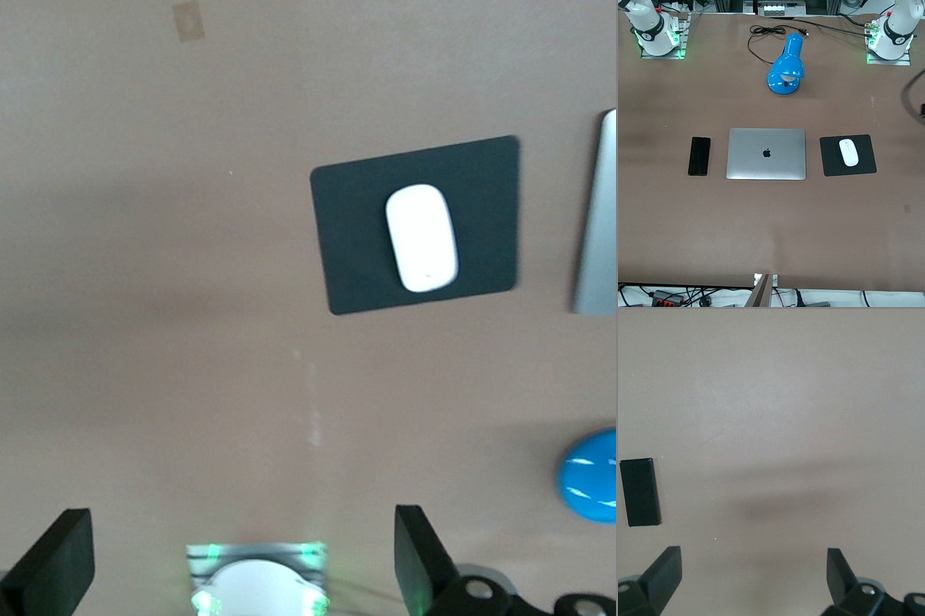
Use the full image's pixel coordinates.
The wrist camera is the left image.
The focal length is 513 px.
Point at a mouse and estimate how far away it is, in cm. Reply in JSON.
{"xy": [421, 237], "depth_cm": 52.4}
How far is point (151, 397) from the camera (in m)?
0.62
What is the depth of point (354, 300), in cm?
56.1
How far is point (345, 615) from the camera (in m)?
0.78
